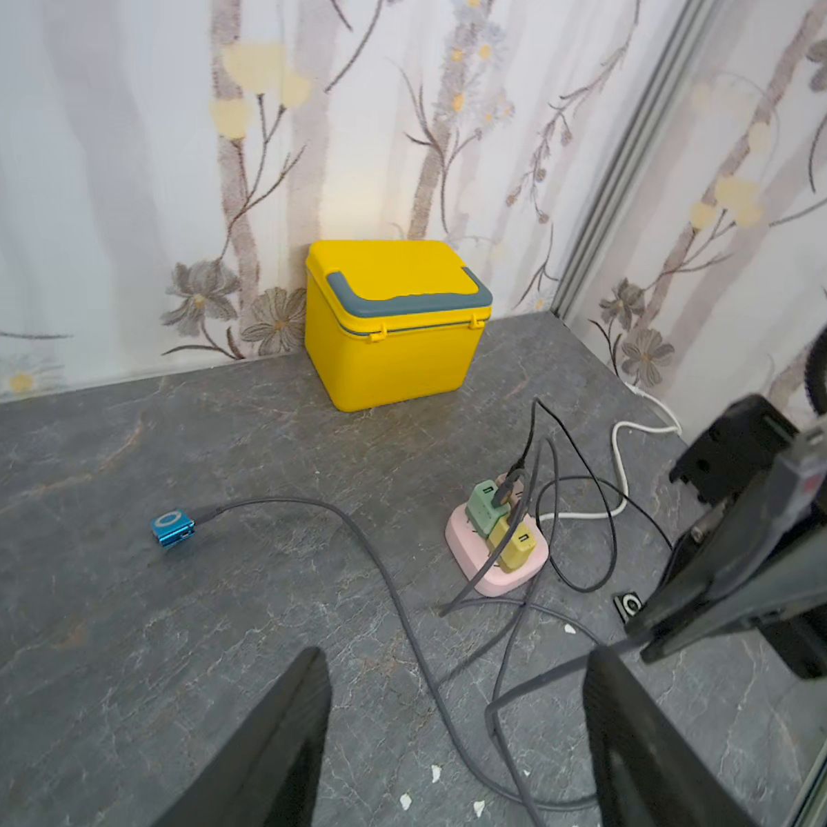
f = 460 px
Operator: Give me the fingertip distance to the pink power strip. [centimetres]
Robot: 41.1
